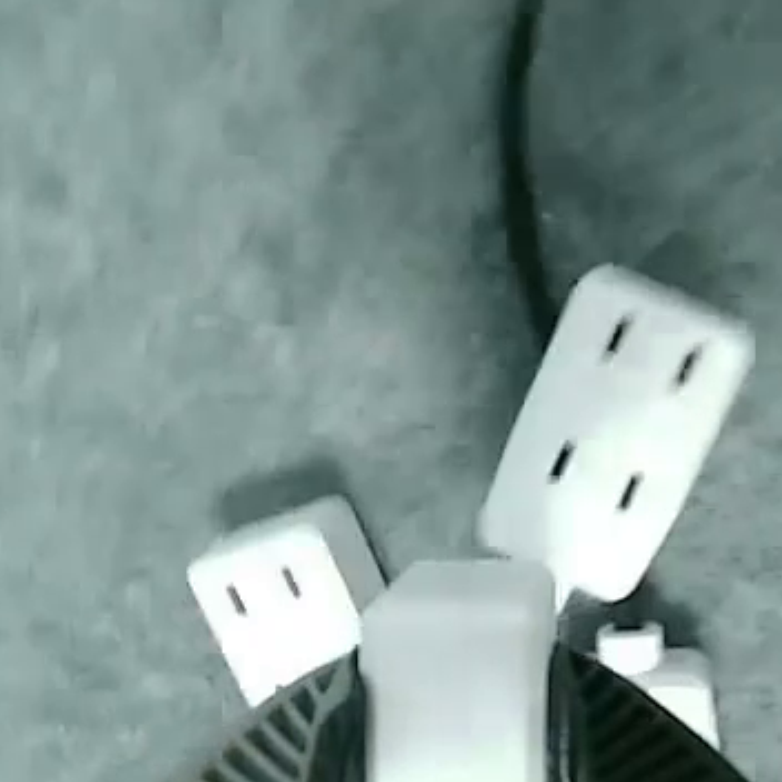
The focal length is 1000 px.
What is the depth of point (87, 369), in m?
0.192
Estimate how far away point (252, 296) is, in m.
0.184
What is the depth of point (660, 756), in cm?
10.7
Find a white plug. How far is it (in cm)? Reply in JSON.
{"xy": [643, 372], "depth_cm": 15.5}
